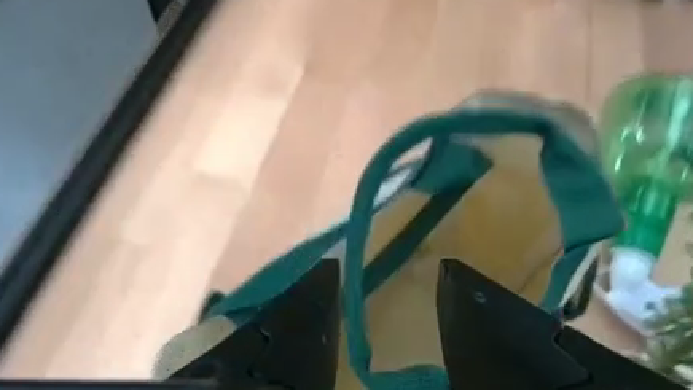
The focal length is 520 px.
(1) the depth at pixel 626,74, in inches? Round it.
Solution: About 18 inches
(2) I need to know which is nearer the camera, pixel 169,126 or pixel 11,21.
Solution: Pixel 169,126
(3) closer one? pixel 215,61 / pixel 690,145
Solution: Pixel 690,145
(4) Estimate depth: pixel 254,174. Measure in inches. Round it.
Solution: About 15 inches
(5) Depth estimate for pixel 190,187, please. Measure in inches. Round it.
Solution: About 15 inches
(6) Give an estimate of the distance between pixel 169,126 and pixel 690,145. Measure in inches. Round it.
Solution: About 14 inches
